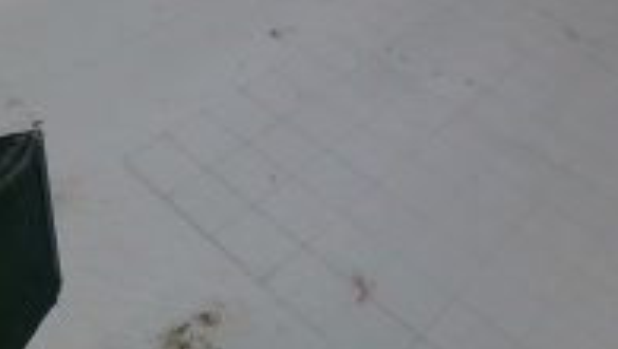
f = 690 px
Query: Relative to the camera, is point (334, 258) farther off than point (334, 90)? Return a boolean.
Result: false
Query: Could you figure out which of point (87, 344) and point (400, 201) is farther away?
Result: point (400, 201)
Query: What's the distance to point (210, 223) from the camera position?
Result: roughly 23.5 cm
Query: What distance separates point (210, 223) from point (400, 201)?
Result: roughly 6.8 cm
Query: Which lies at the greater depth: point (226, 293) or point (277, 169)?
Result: point (277, 169)
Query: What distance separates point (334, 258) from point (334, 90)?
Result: roughly 8.7 cm
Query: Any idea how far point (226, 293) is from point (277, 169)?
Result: roughly 5.6 cm
